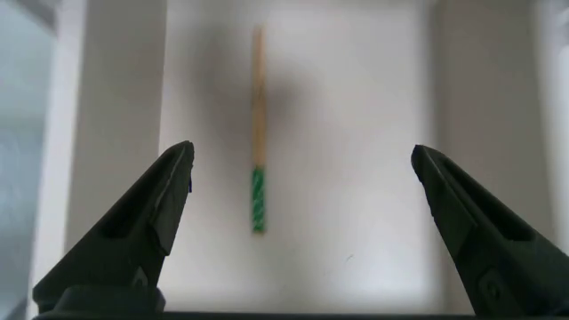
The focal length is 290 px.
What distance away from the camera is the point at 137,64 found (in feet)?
0.852

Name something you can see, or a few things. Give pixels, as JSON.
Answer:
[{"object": "chopsticks", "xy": [258, 133]}]

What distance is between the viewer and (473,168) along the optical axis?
0.753 feet
